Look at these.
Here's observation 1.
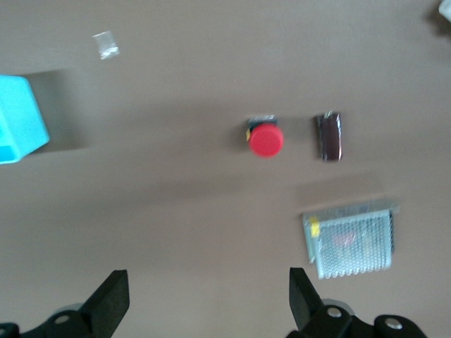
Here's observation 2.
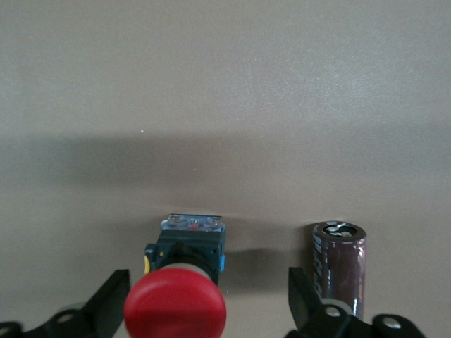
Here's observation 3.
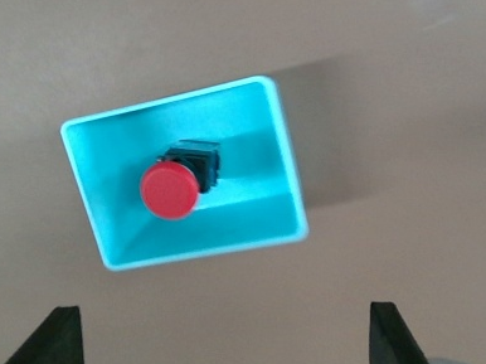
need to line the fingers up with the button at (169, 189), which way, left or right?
Left
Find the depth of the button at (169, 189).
30.6cm
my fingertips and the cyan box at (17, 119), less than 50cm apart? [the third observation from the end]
Yes
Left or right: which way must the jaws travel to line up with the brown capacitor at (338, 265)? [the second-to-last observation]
Right
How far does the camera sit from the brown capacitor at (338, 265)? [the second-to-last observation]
16.2cm
